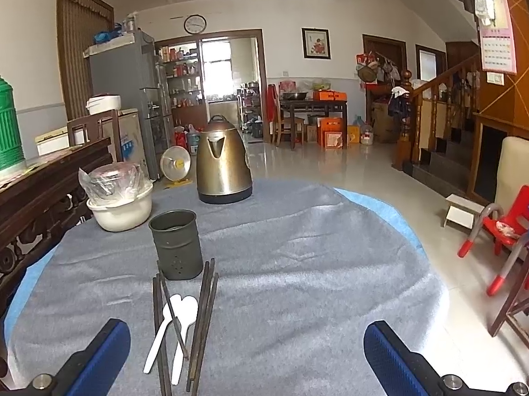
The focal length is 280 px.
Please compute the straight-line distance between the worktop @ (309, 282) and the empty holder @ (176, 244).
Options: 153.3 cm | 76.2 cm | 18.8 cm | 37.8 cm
18.8 cm
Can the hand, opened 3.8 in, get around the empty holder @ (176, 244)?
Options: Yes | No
Yes
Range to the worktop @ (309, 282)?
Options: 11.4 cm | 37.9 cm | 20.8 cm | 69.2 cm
37.9 cm
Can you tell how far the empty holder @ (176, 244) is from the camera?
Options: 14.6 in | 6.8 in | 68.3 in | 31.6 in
14.6 in
